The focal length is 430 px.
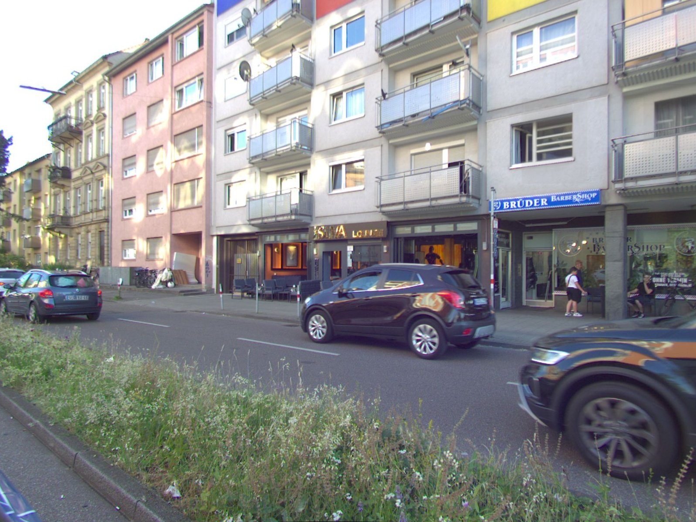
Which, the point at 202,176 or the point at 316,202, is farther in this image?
the point at 202,176

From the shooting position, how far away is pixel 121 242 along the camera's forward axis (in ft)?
102

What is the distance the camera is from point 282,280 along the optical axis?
2097 centimetres

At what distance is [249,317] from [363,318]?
6693mm

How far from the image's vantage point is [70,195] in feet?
122

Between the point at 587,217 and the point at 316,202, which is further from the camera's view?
the point at 316,202

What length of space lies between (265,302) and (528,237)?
35.9ft

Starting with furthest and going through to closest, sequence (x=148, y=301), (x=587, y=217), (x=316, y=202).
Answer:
(x=148, y=301) → (x=316, y=202) → (x=587, y=217)

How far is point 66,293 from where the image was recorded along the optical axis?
11.2 m

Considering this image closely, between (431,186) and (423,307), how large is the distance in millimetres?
7384

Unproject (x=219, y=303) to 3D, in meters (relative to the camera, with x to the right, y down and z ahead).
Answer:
(-5.68, 1.84, 19.04)

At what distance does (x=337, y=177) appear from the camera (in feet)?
59.8

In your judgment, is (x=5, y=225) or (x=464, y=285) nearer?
(x=464, y=285)

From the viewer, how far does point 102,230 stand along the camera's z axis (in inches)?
1280

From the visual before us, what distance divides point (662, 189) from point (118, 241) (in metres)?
31.7

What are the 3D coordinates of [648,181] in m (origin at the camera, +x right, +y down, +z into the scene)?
(7.29, -1.87, 10.76)

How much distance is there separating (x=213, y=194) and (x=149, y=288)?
6.53 m

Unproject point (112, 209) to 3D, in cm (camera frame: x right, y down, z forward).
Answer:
(-1755, -371, 3179)

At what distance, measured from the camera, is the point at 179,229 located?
2521 cm

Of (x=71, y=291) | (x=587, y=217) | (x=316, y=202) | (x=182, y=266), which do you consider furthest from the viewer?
(x=182, y=266)

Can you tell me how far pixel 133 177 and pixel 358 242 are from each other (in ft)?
66.5

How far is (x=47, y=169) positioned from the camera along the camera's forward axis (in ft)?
122

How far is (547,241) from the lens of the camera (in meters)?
16.1
